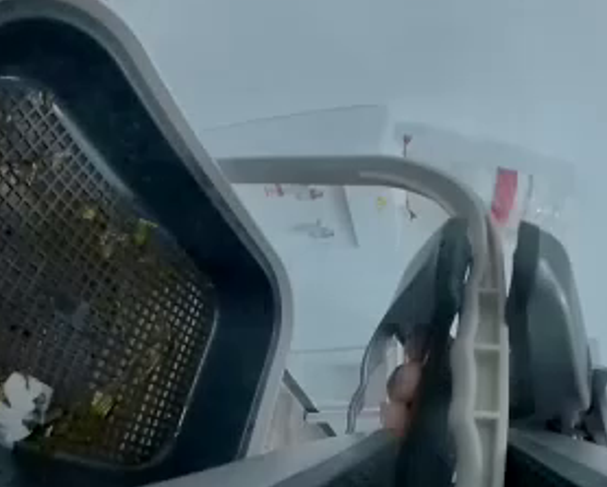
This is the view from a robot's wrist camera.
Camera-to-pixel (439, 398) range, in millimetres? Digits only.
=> 94
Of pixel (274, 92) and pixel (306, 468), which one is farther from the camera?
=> pixel (274, 92)
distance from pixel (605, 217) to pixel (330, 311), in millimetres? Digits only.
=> 1084
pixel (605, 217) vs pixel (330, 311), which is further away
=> pixel (330, 311)
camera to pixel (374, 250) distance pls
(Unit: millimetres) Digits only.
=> 1019
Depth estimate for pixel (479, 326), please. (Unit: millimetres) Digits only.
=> 94
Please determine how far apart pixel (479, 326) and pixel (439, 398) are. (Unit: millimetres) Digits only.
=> 28
